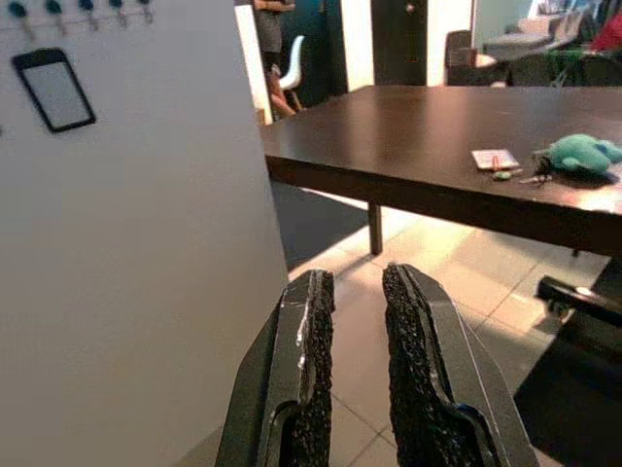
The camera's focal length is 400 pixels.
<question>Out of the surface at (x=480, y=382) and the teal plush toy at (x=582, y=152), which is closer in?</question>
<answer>surface at (x=480, y=382)</answer>
